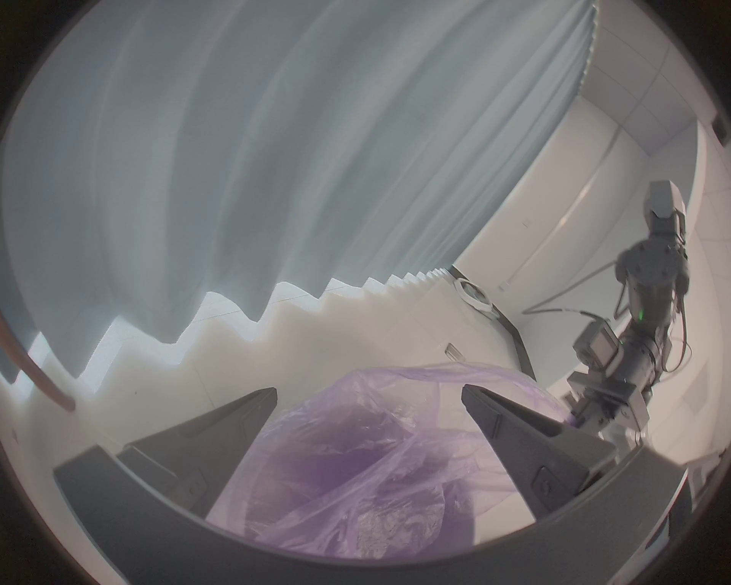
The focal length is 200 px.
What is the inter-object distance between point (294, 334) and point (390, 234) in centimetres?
43.3

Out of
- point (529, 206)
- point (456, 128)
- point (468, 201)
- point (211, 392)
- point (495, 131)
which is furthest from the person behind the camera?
point (529, 206)

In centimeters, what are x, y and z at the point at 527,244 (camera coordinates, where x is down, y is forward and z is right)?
(-47.4, 157.4, 160.0)

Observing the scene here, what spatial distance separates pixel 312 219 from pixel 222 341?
1.118 feet

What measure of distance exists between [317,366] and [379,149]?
543 millimetres

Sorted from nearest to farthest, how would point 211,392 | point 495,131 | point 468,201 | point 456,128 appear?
point 211,392 < point 456,128 < point 495,131 < point 468,201

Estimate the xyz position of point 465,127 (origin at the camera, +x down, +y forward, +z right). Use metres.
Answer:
(-0.482, 0.429, 0.290)

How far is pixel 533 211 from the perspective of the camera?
4.828 feet

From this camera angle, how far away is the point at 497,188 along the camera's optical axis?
1.000 m

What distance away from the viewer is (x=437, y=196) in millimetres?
634

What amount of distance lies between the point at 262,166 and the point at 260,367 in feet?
1.279

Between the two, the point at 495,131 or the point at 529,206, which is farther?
the point at 529,206

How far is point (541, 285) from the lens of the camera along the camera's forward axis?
61.29 inches

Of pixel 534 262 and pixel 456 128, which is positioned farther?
pixel 534 262

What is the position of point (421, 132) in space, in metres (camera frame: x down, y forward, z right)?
(-0.357, 0.356, 0.125)

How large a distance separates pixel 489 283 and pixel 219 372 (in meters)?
2.208

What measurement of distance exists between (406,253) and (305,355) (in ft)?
1.920

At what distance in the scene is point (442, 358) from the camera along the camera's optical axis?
0.772 meters

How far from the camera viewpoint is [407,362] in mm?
654

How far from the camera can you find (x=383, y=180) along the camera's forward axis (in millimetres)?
414

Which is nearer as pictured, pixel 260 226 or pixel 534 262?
pixel 260 226

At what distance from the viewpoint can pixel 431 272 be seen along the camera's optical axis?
1.618 metres

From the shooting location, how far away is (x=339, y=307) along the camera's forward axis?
695mm
